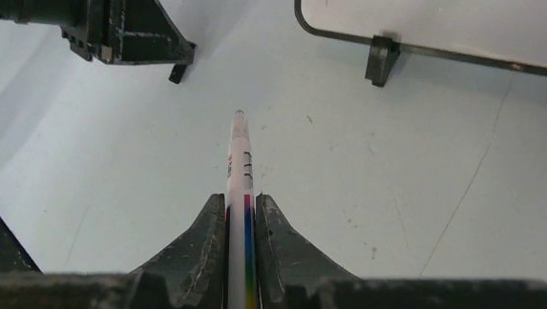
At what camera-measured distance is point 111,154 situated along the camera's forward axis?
0.378m

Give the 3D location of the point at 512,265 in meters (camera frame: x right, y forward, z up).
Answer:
(0.136, 0.243, -0.064)

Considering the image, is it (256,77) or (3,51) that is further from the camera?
(3,51)

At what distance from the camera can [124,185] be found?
360mm

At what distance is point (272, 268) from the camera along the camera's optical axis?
81mm

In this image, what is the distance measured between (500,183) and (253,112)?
0.599 ft

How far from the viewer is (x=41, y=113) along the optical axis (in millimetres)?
434

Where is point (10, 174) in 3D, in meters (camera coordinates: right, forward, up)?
(-0.282, 0.419, -0.021)

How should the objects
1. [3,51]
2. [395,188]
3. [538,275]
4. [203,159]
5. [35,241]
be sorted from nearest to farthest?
[538,275] → [395,188] → [203,159] → [35,241] → [3,51]

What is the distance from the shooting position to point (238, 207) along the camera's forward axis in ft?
0.425

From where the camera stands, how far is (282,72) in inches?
13.52

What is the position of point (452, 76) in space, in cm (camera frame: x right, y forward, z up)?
(12.3, 29.3, 5.4)

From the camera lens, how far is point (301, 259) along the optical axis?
0.086 meters

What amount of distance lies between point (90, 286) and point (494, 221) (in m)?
0.267

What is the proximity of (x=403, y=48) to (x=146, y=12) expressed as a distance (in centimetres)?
19.3

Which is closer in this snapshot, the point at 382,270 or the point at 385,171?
the point at 382,270

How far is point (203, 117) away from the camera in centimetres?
35.5

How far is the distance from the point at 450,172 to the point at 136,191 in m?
0.248

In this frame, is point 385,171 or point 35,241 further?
point 35,241

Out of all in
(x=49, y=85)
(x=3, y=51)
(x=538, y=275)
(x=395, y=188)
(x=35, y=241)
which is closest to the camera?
(x=538, y=275)

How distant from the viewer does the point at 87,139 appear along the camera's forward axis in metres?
0.395

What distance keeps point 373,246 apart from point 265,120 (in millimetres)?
128

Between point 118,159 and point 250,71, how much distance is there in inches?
5.80
